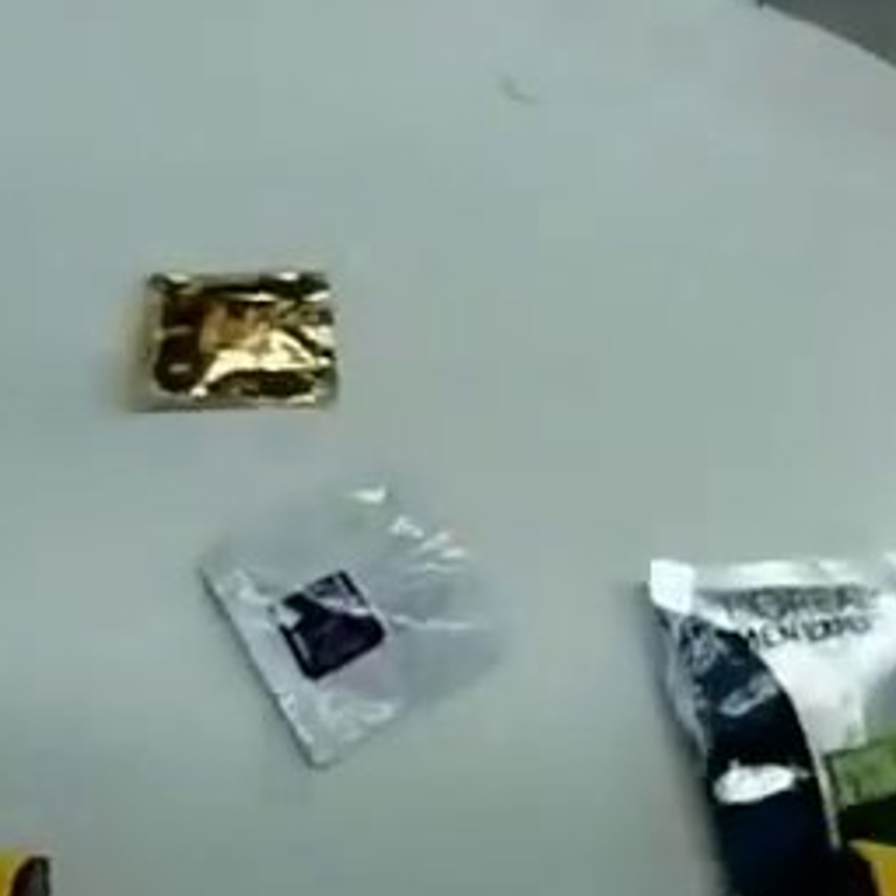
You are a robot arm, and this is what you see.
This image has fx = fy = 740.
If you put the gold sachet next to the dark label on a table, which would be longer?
The gold sachet.
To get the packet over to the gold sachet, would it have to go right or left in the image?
Left.
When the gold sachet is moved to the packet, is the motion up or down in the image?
Down.
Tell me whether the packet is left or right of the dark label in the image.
Right.
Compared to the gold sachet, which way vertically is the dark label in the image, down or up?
Down.
